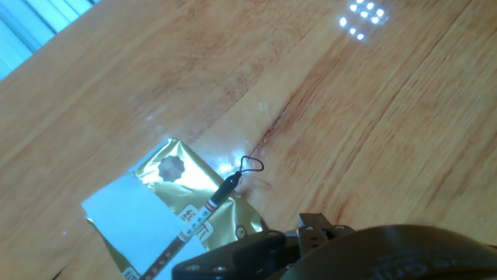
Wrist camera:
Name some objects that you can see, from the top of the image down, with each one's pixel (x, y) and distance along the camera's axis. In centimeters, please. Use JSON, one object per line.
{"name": "gold foil packet", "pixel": [183, 181], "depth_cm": 25.7}
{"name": "striped pen with loop", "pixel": [224, 190], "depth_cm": 24.8}

